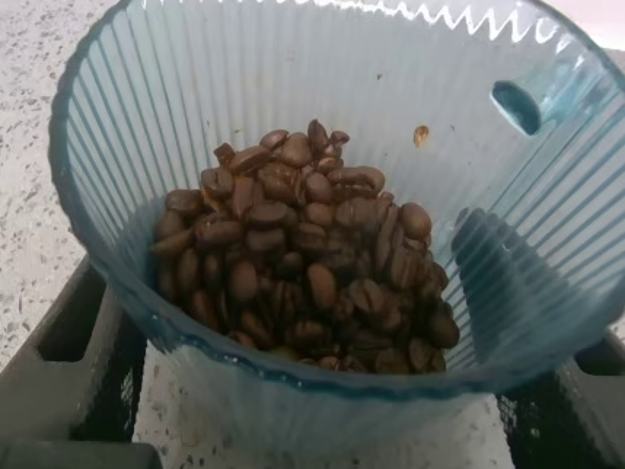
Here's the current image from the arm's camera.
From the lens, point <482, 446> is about 150mm away.
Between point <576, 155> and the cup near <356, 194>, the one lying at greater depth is the cup near <356, 194>.
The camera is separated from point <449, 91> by 124mm.
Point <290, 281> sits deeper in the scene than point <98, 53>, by 29mm.
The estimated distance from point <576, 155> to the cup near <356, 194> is 50mm.
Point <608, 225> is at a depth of 89mm.
